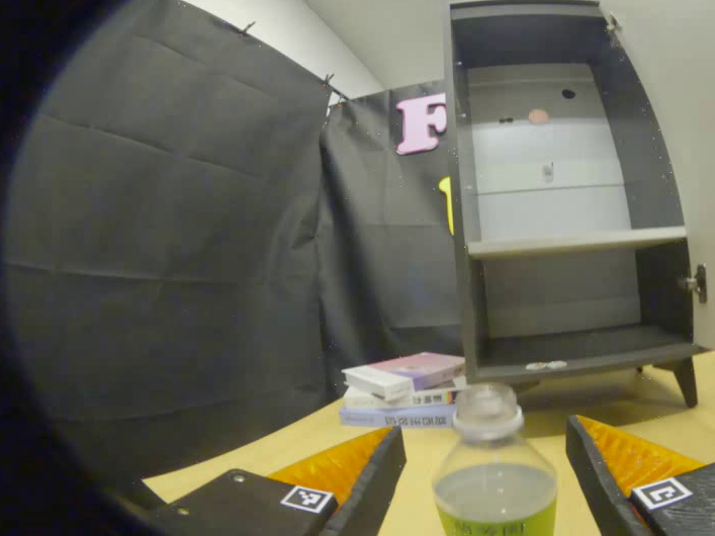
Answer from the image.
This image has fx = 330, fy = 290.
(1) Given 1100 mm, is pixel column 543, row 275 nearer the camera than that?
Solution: Yes
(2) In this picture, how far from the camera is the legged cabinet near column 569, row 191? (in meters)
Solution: 0.624
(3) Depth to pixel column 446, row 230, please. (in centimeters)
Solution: 109.2
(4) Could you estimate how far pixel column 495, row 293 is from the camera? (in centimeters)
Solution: 70.7
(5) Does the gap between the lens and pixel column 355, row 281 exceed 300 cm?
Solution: No
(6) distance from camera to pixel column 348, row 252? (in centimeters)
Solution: 122.5
